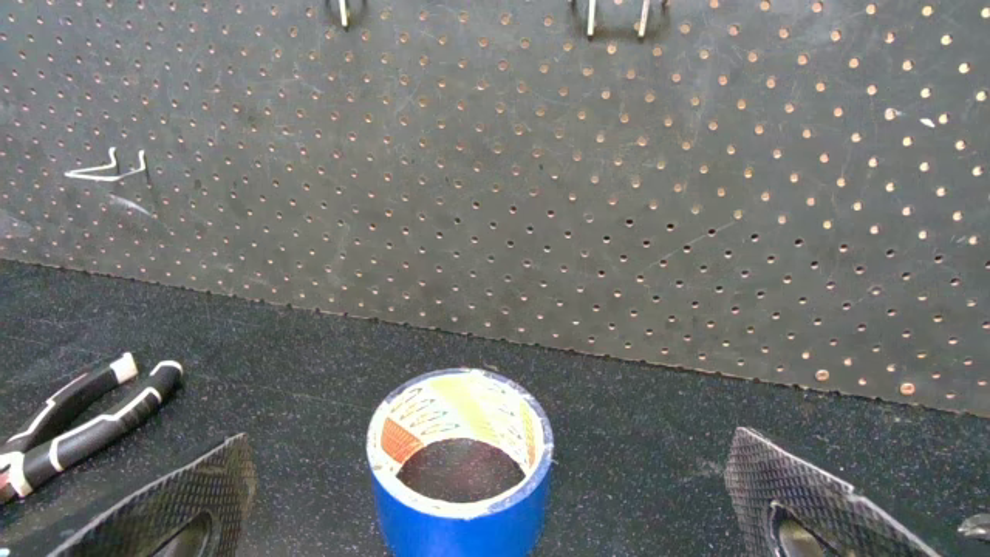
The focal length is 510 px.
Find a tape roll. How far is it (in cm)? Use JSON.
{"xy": [466, 403], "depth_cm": 28.9}
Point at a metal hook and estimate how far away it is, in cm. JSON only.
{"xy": [84, 172], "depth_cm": 41.4}
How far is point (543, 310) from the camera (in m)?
0.368
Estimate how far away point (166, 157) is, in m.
0.392
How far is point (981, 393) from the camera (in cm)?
32.1
